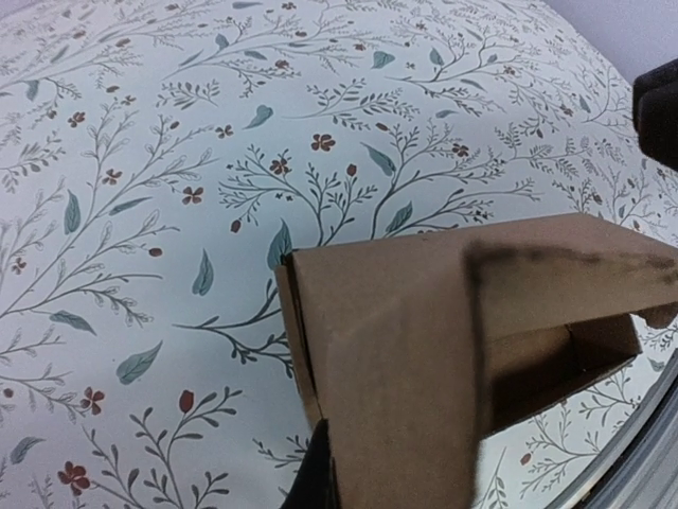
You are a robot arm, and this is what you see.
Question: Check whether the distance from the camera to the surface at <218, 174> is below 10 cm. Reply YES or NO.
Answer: NO

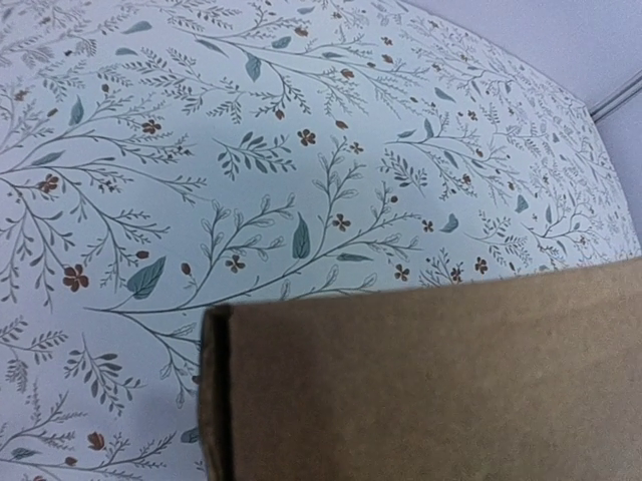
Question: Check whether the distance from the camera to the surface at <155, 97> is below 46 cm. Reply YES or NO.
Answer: YES

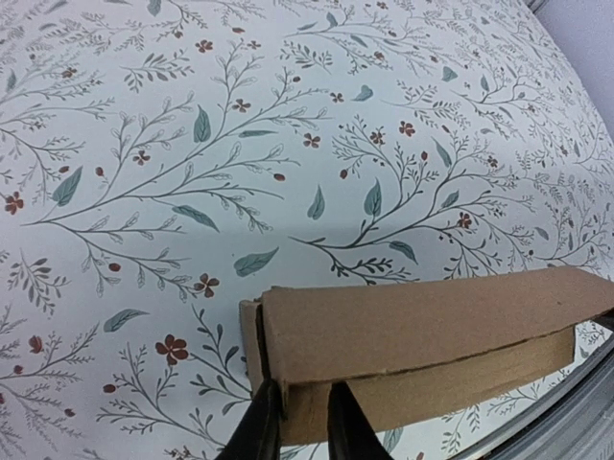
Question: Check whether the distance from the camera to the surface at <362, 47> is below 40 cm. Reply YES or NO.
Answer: YES

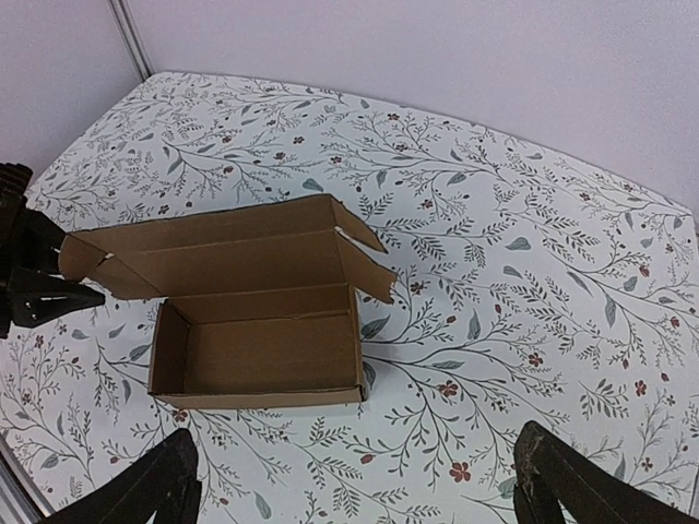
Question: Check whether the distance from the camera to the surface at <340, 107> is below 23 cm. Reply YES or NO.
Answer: NO

